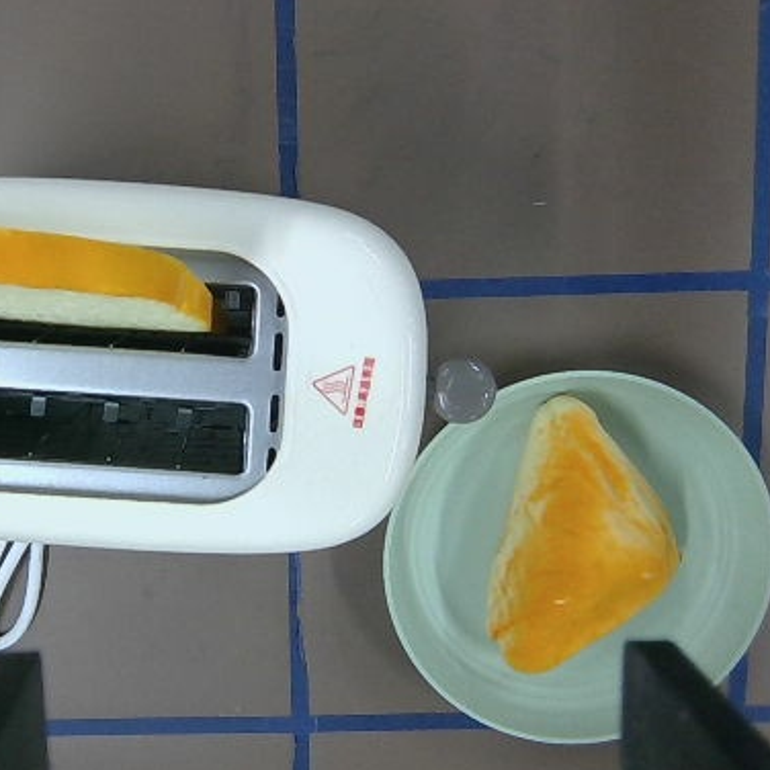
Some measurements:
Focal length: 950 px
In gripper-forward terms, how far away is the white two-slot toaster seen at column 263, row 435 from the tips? 17.7 cm
